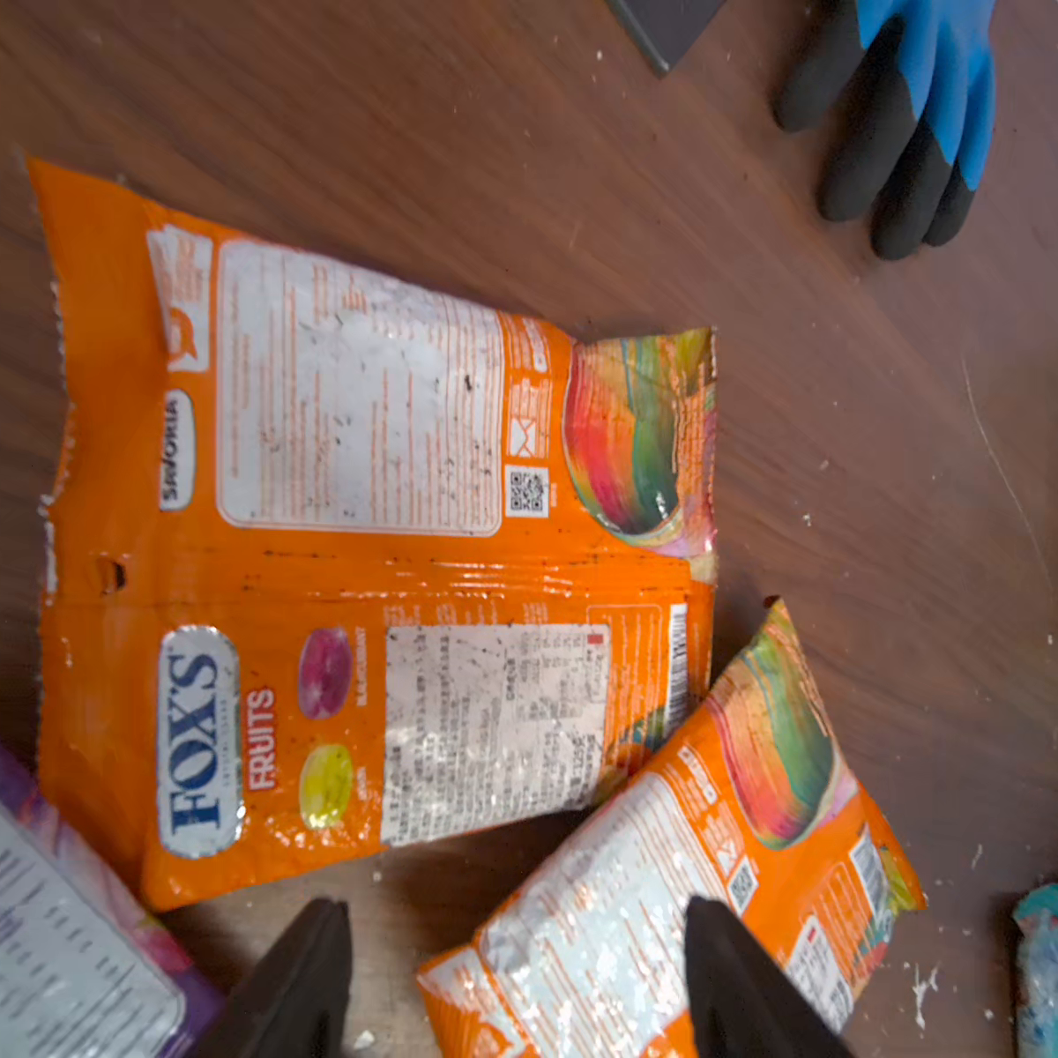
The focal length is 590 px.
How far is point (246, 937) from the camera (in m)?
0.134
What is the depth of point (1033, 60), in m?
0.343
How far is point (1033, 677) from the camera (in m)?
0.311
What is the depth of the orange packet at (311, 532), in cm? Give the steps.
Real size ≈ 16.5 cm
Edges: (50, 536), (711, 526)
Apparent size = √((711 − 50)² + (536 − 526)²) = 661 px
Distance from the camera = focal length × real size / apparent size = 590 × 16.5 / 661 = 14.7 cm
